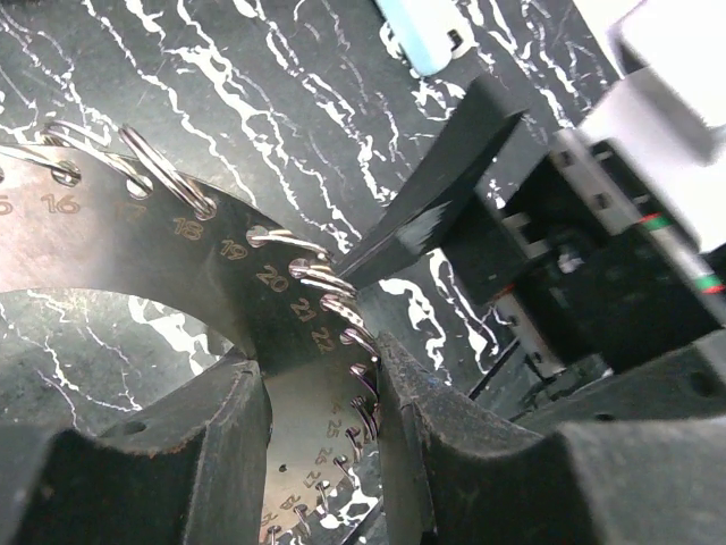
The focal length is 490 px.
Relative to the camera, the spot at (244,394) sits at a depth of 9.4cm.
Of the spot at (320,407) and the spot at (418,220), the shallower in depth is the spot at (320,407).
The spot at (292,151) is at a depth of 35.0cm.
